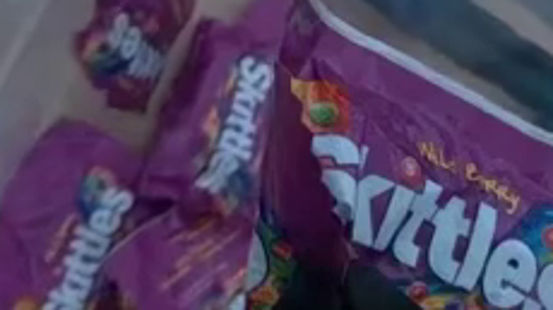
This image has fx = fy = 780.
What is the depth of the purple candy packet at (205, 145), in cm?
30.9
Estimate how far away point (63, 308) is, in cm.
29.1
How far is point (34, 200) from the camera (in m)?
0.292
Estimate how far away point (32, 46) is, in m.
0.308
